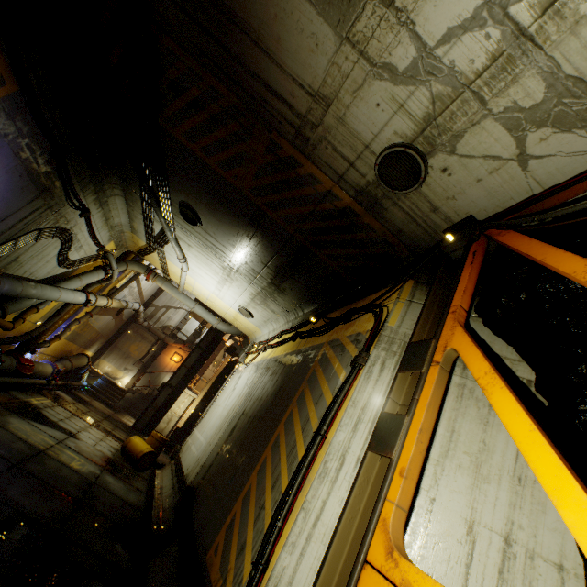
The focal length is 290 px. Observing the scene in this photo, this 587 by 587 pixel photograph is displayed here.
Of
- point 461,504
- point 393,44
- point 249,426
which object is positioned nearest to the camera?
point 461,504

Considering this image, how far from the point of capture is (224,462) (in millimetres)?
7195

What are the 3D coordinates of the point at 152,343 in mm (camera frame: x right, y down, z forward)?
(-12082, 4290, 25188)

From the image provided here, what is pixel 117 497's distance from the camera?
761 cm

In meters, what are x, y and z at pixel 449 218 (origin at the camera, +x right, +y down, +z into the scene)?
(2.62, -1.25, 4.92)

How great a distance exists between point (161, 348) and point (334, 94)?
997 inches

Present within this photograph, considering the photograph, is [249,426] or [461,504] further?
[249,426]

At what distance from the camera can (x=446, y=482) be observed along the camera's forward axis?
3.46 meters

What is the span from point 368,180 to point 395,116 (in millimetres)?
1122

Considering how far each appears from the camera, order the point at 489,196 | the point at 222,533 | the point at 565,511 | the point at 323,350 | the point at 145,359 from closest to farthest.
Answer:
the point at 565,511
the point at 489,196
the point at 222,533
the point at 323,350
the point at 145,359

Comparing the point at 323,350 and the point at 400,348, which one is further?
the point at 323,350

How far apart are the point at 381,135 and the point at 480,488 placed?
4.83 metres

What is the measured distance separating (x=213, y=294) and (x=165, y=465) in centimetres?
789

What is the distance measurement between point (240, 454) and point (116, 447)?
8.18 meters

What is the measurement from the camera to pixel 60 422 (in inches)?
403

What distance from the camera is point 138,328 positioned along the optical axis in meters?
25.1

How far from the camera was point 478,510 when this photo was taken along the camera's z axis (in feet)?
10.6

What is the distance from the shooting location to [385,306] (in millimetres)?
5473

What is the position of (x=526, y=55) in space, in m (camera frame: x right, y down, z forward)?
(2.45, -2.51, 3.10)

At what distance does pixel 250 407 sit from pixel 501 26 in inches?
344

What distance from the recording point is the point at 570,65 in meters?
2.99

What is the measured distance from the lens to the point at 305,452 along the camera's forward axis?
4.33 m

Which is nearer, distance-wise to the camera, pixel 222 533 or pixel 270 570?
pixel 270 570
